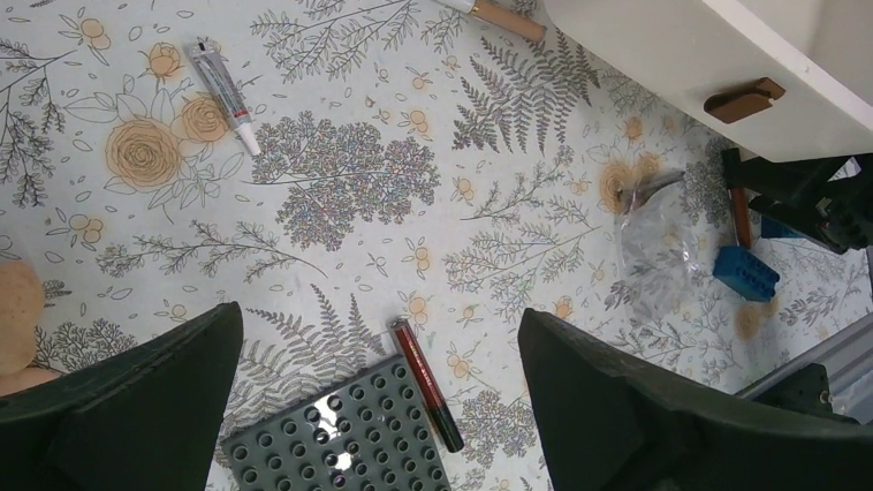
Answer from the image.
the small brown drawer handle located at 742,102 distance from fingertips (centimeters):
29.7
